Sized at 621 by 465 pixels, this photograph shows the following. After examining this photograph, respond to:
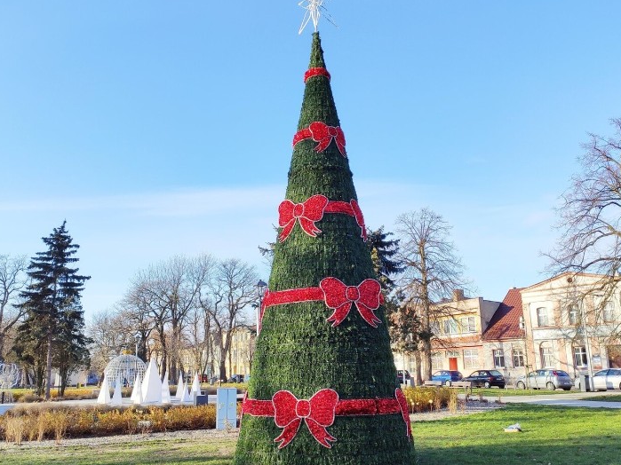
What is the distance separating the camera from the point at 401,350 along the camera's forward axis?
28.4 metres

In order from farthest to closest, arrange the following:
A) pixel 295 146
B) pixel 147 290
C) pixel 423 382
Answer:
pixel 147 290
pixel 423 382
pixel 295 146

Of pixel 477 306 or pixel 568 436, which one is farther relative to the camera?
pixel 477 306

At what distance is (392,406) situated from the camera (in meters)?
7.21

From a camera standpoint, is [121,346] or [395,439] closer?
[395,439]

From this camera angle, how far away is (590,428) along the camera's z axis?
534 inches

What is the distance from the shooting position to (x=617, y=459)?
30.0 ft

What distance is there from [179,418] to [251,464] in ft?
29.2

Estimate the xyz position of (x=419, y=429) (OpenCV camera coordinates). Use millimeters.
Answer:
(3017, 5466, 14187)

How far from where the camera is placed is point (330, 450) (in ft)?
22.2

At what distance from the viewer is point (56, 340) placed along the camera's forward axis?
31445 mm

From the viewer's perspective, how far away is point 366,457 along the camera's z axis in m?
6.79

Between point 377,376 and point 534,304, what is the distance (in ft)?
141

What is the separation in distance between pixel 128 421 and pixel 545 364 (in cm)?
3938

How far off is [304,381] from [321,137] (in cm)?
382

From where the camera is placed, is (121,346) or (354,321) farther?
(121,346)

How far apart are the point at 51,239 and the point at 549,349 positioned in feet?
131

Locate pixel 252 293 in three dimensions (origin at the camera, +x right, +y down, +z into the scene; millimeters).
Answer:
(-5720, 6032, 50637)

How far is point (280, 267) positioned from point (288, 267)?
0.60 feet

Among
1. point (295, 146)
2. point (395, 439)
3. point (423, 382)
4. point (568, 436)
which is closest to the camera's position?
point (395, 439)

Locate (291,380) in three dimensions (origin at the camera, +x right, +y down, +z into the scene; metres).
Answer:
(-0.26, 2.05, 7.10)

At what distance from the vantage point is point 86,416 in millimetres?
14609

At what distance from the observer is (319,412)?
6.82m
